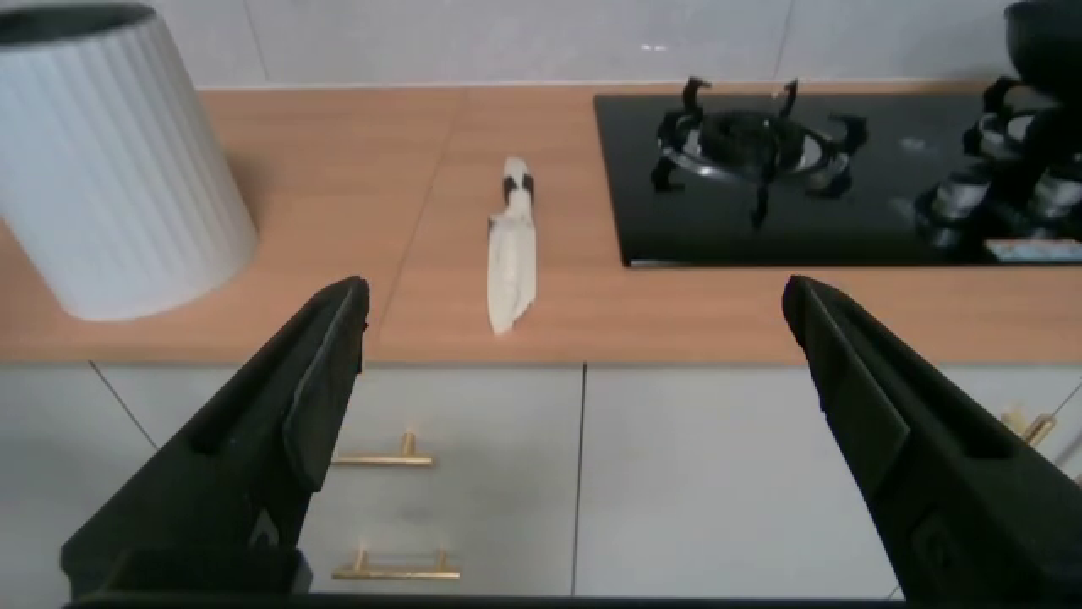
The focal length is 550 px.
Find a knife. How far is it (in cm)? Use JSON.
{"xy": [509, 254], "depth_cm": 42.7}
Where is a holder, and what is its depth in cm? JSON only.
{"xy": [110, 161], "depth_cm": 36.5}
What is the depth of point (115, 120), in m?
0.359
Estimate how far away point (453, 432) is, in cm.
50.8
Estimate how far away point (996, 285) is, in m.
0.433
